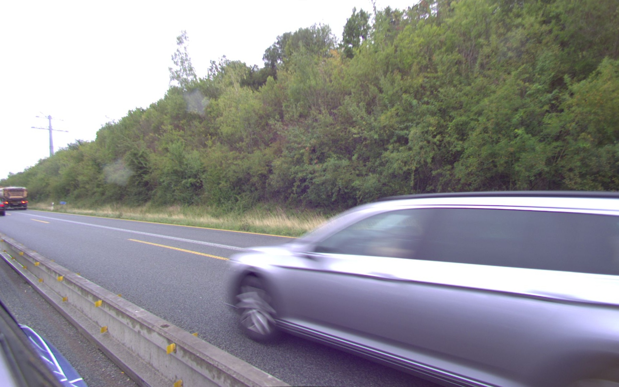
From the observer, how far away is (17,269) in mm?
6241

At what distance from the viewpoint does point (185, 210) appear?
2148cm

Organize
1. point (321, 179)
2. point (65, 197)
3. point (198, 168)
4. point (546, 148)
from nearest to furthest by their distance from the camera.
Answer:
point (546, 148) < point (321, 179) < point (198, 168) < point (65, 197)

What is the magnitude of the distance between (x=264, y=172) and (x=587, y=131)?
13.9 meters

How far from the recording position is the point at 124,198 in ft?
106

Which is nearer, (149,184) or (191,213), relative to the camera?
(191,213)

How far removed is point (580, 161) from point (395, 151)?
5727 millimetres

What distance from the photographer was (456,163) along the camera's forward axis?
11279 millimetres

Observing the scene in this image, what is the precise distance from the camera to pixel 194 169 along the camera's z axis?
2387 cm

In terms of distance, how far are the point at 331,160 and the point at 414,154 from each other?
11.4ft

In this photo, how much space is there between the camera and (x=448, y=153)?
39.7ft

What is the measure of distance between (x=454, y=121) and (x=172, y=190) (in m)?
20.7

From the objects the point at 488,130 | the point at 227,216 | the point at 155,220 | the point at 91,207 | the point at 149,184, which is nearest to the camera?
the point at 488,130

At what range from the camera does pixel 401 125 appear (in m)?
14.0

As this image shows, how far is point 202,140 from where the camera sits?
29.0 meters

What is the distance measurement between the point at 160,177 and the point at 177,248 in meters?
19.4

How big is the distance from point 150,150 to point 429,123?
32660mm

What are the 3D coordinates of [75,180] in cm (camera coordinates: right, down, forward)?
(-2882, -141, 4052)

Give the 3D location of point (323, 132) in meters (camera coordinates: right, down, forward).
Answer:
(0.93, -2.83, 15.73)

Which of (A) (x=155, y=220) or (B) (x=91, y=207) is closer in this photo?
(A) (x=155, y=220)

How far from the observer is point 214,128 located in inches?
1138

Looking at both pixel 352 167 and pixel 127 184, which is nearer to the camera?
pixel 352 167

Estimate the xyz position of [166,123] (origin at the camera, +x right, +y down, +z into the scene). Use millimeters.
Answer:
(-17007, -8264, 39534)
